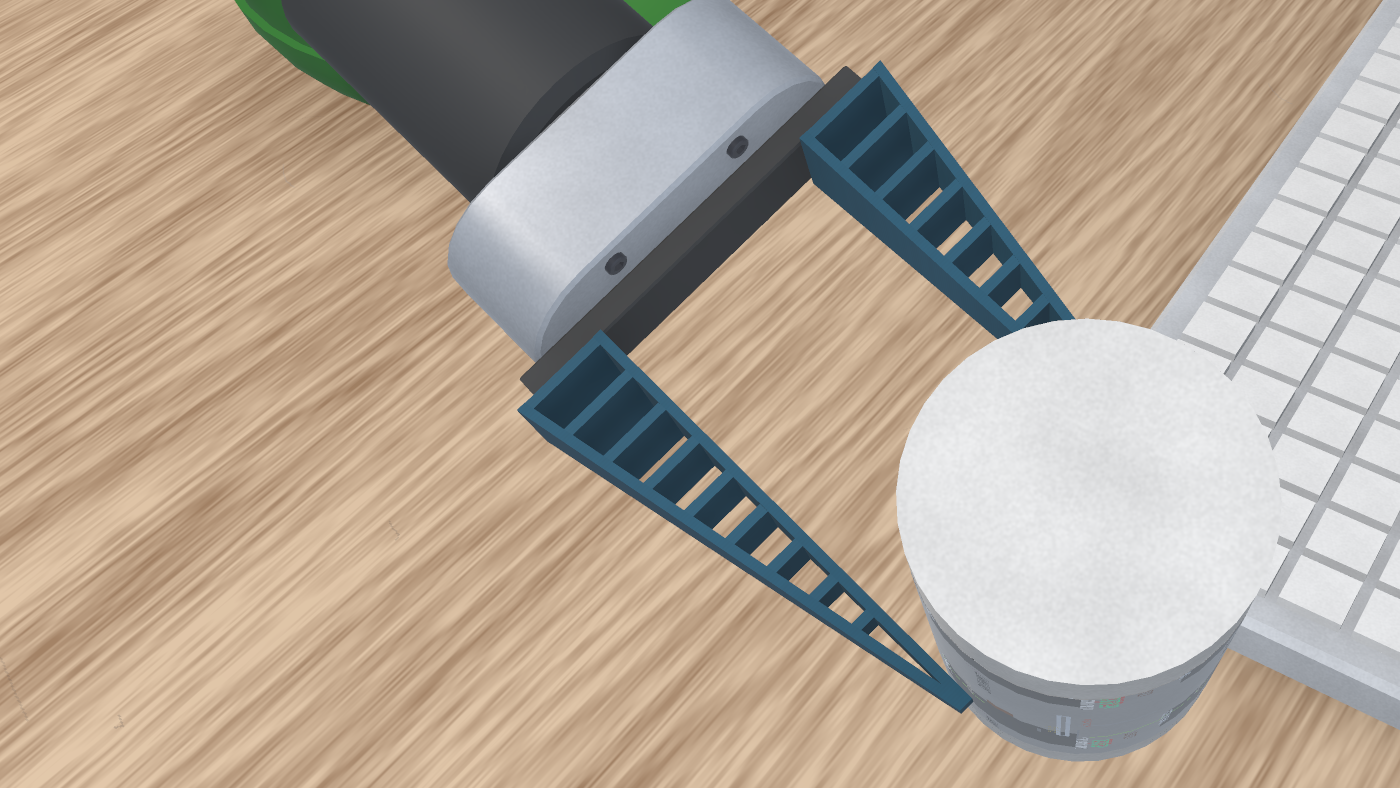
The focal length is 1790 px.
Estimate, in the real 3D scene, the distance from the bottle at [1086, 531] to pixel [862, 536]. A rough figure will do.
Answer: 0.21 metres
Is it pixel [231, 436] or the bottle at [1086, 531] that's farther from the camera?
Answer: pixel [231, 436]
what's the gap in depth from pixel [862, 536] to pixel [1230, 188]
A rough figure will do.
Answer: 0.11 metres
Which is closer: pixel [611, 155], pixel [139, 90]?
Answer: pixel [611, 155]
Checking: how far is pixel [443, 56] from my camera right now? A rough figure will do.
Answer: 0.37 metres
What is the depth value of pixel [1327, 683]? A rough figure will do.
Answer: 0.44 metres
